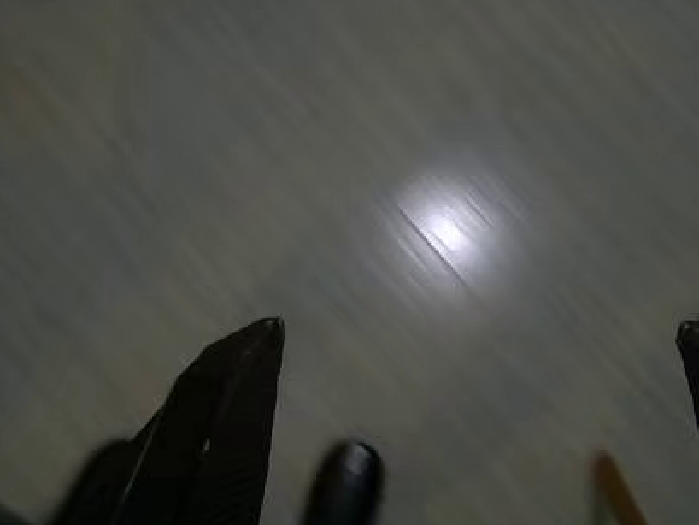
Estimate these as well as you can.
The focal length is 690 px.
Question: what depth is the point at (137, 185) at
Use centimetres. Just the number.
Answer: 71.9

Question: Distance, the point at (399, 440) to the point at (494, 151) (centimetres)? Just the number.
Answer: 30.2

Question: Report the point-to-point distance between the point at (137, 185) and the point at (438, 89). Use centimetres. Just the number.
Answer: 31.8

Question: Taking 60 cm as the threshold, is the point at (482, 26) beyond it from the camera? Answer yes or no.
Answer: Yes.

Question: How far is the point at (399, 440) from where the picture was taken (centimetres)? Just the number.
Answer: 67.3

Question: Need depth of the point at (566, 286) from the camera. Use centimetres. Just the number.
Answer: 67.7

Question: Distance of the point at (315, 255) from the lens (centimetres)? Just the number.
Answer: 69.8

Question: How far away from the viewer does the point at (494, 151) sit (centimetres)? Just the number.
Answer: 70.0

